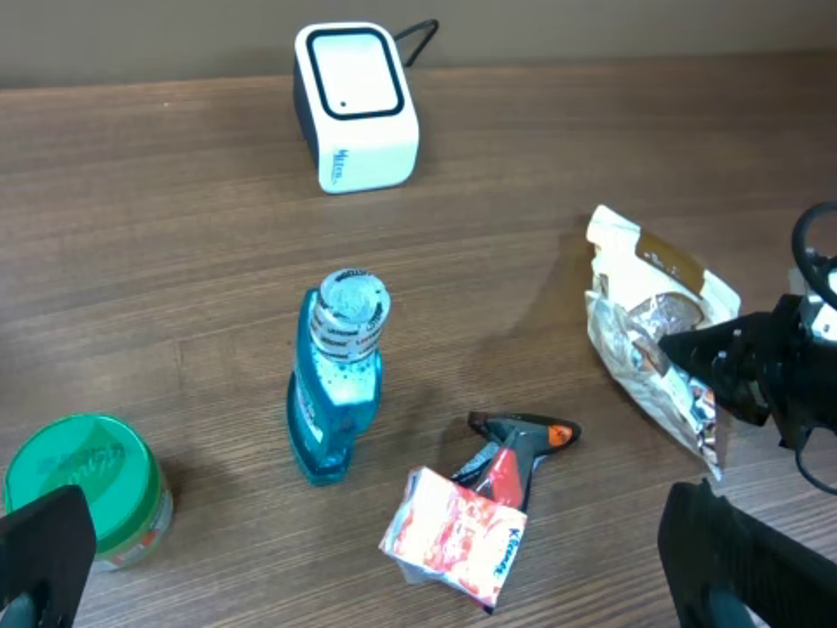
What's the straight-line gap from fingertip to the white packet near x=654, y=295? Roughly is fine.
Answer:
0.44 m
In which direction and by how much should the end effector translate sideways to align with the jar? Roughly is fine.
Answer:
left by 0.14 m
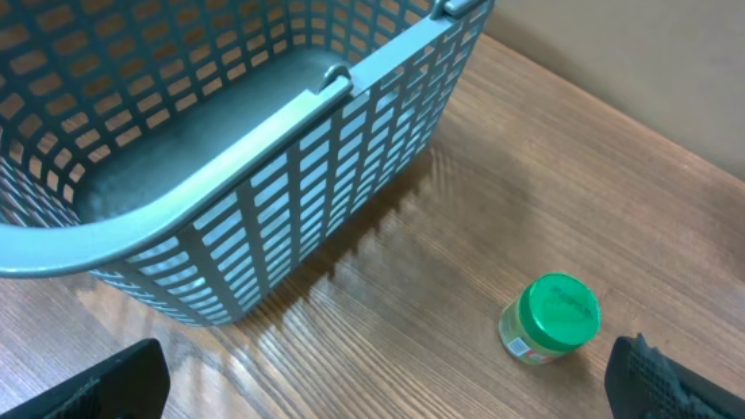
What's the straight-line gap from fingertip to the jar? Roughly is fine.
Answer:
0.32 m
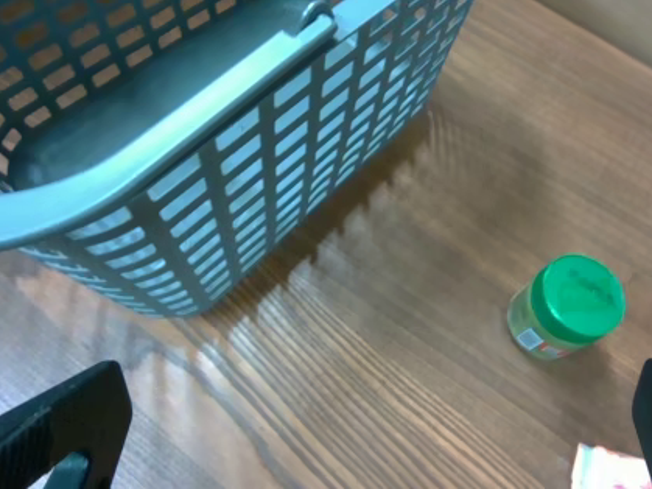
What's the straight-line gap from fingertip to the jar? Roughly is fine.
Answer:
0.31 m
